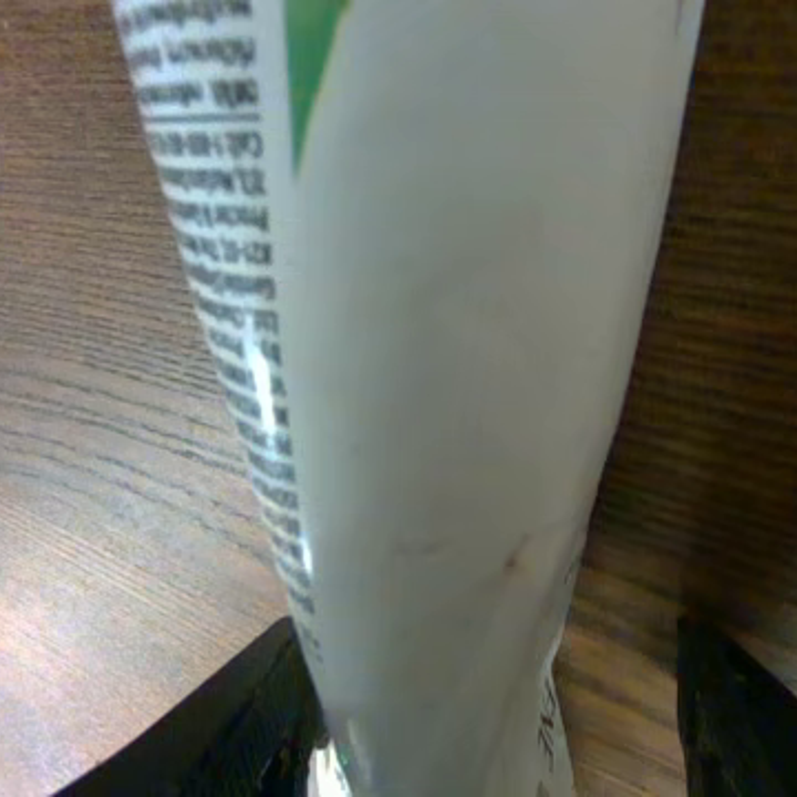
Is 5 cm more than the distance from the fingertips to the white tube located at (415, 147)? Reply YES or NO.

NO

